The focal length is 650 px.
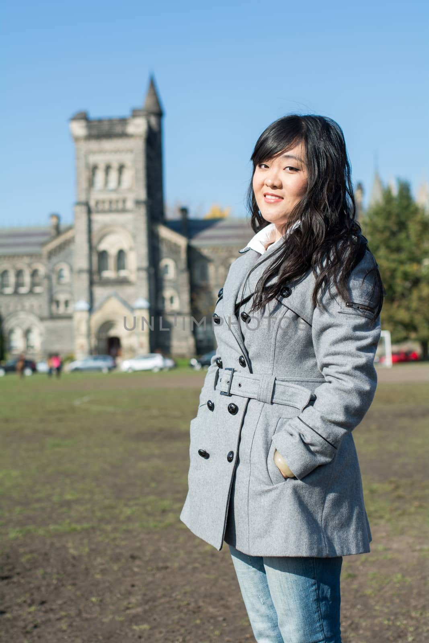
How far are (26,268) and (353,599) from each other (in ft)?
198

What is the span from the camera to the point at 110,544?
5.49 meters

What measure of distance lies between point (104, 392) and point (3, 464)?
48.3 feet

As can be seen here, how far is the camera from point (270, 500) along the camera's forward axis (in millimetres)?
2121

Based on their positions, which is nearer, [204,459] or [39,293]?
[204,459]

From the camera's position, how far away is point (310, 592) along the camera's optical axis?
2.15 meters

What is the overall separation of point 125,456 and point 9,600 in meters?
5.42

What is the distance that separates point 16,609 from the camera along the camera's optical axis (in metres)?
4.18

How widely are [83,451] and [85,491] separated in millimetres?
2817

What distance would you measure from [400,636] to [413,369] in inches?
1325

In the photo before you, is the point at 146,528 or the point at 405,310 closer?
the point at 146,528

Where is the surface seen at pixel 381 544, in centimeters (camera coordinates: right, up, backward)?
(137, -183, -535)

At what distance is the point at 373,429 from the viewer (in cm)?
1216

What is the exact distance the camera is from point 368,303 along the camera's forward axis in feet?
6.88

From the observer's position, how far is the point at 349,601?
4.25m

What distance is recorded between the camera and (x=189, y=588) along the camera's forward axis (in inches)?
177

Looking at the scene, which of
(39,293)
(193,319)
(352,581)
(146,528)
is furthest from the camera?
(39,293)

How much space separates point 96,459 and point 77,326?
150ft

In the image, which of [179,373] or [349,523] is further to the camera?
[179,373]

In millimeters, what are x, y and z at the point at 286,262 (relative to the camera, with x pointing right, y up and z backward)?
(242, 200, -2205)

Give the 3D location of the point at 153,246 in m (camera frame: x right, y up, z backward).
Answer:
(-5.38, 6.65, -57.88)

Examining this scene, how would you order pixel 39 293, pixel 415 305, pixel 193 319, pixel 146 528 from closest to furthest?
pixel 193 319 → pixel 146 528 → pixel 415 305 → pixel 39 293

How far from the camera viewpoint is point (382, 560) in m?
4.99
